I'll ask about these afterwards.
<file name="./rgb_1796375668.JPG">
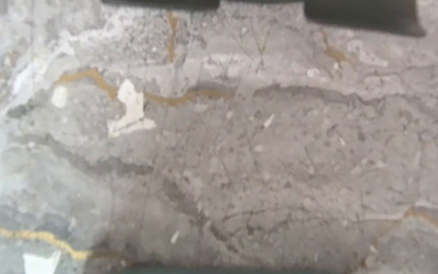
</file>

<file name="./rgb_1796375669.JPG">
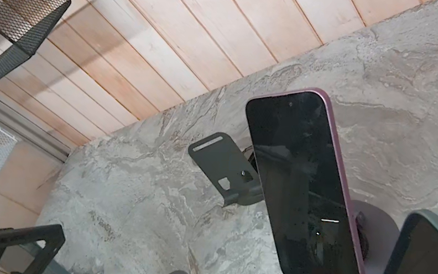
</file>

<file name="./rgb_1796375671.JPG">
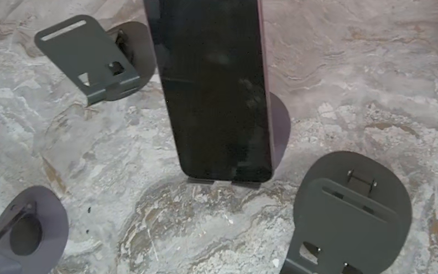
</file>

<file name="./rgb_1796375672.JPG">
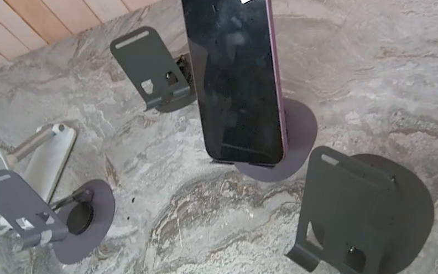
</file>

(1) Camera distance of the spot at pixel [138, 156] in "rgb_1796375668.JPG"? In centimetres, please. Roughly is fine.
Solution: 10 centimeters
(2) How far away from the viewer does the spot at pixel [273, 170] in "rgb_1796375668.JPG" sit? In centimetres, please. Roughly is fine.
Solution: 10 centimeters
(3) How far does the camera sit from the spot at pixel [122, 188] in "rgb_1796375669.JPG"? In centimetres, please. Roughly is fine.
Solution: 67 centimeters
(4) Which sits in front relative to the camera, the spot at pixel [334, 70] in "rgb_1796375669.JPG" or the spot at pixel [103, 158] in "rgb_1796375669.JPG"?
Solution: the spot at pixel [334, 70] in "rgb_1796375669.JPG"
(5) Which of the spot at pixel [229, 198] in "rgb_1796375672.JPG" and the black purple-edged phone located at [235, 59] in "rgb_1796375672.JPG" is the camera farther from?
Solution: the spot at pixel [229, 198] in "rgb_1796375672.JPG"
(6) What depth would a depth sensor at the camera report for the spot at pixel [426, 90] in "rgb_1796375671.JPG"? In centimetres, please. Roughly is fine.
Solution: 29 centimeters
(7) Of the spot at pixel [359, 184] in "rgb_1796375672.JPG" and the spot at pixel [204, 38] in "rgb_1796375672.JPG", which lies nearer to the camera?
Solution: the spot at pixel [359, 184] in "rgb_1796375672.JPG"
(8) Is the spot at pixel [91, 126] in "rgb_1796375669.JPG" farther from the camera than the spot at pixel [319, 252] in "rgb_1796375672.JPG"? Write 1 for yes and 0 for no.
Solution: 1
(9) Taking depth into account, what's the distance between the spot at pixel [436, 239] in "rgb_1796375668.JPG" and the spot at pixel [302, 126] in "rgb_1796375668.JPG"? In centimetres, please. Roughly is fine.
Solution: 5 centimeters
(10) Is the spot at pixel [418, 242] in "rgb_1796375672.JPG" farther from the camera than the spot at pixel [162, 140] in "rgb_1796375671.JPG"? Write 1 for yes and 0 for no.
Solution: 0
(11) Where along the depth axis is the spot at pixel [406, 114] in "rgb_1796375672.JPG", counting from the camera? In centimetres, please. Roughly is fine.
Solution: 30 centimeters
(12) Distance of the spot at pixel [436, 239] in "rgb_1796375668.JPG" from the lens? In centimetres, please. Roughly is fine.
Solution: 10 centimeters
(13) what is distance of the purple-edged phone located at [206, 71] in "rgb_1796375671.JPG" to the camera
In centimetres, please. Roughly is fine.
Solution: 23 centimeters
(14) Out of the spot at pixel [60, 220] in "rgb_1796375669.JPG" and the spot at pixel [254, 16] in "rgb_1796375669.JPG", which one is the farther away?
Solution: the spot at pixel [60, 220] in "rgb_1796375669.JPG"
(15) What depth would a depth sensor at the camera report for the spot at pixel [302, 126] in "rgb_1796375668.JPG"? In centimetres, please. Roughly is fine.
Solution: 10 centimeters
